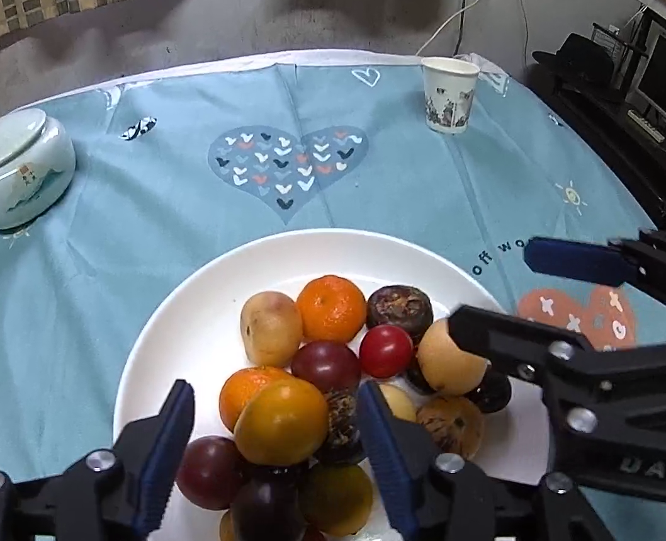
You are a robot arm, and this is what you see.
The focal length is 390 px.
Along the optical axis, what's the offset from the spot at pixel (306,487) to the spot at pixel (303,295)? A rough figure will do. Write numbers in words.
seven centimetres

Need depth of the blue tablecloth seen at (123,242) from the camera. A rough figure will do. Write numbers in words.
twenty-nine centimetres

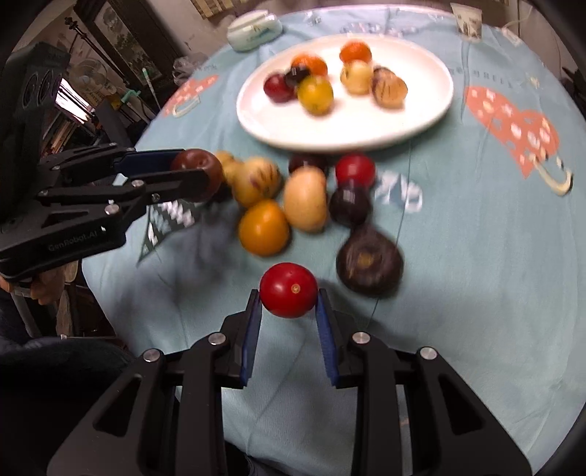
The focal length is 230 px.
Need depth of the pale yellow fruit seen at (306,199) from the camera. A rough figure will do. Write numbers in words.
fifteen centimetres

